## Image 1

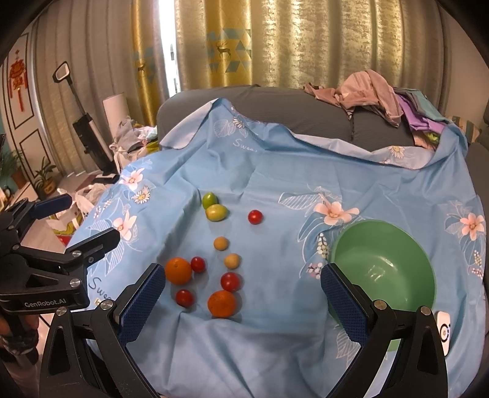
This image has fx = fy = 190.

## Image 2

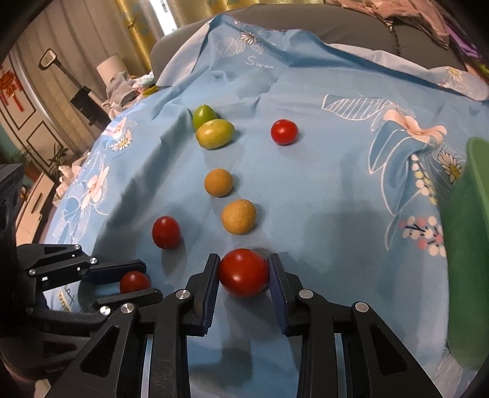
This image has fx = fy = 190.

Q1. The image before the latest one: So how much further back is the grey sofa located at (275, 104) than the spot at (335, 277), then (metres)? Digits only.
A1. 0.509

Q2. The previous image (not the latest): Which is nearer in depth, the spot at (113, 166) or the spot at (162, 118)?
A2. spot at (162, 118)

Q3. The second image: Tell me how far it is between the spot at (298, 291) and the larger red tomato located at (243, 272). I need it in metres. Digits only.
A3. 0.033

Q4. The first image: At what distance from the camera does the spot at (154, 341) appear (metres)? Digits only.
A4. 0.190

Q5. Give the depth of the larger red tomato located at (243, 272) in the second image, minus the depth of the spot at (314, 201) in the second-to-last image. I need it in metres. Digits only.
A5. -0.287

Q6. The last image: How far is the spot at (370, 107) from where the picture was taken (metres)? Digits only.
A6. 0.173

